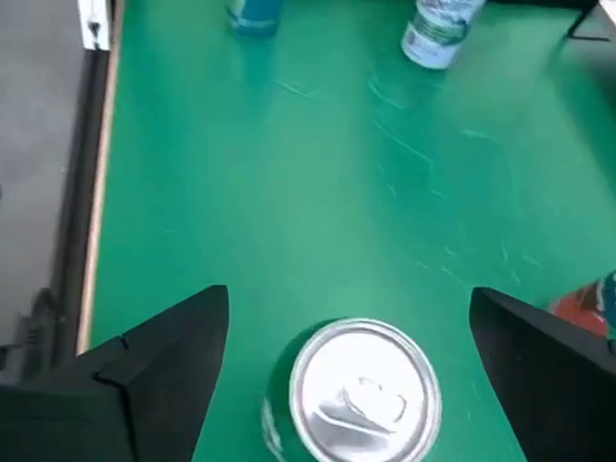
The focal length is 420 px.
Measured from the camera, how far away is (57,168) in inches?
12.13

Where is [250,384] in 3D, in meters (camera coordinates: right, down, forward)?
(-0.034, 0.093, 0.250)

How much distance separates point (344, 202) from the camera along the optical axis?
0.323 metres

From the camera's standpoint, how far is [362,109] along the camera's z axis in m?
0.373

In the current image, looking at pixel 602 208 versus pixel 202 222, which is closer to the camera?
pixel 202 222

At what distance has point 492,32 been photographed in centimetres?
46.4

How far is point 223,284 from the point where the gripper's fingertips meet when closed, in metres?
0.182

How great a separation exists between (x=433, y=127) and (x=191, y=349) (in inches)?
13.67

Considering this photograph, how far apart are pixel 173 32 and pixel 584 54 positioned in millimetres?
458

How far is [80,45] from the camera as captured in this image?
1.210 feet

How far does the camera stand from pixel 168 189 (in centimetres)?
30.3

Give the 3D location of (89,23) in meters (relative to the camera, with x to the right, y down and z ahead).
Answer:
(-0.186, -0.176, 0.350)

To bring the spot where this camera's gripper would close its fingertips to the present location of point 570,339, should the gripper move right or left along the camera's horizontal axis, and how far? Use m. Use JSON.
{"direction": "right", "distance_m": 0.035}

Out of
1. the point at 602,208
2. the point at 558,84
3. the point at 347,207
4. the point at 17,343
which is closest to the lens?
the point at 17,343

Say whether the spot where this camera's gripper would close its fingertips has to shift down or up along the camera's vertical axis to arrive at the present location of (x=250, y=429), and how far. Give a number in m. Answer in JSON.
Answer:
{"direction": "down", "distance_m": 0.096}

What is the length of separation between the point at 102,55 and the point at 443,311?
34.7cm

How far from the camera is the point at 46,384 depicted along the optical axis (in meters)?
0.057

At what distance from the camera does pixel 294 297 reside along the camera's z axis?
28.0 centimetres

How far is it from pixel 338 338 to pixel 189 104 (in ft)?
0.834

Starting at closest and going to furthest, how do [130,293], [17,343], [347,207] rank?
1. [17,343]
2. [130,293]
3. [347,207]

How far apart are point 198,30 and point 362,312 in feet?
0.985

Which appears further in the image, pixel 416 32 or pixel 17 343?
pixel 416 32

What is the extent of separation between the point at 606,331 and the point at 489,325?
206mm

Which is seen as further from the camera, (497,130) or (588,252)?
(497,130)

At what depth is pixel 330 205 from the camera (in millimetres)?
320

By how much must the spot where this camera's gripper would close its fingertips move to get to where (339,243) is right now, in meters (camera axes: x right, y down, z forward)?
(0.011, -0.010, 0.196)

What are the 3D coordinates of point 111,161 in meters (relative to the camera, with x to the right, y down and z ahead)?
(-0.146, -0.052, 0.306)
